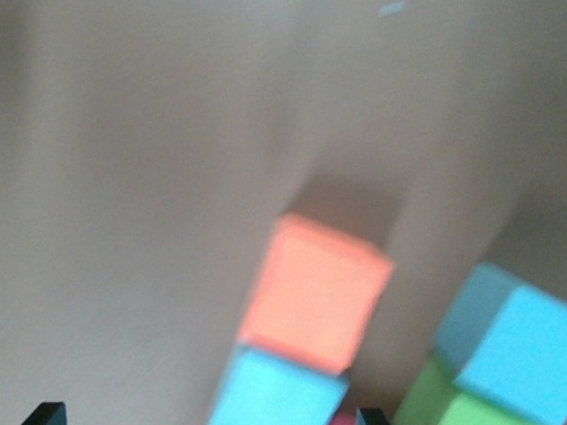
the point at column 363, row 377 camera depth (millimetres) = 323
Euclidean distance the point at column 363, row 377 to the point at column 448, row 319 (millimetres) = 66
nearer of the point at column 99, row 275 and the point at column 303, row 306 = point at column 303, row 306
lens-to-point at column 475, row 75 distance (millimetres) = 297
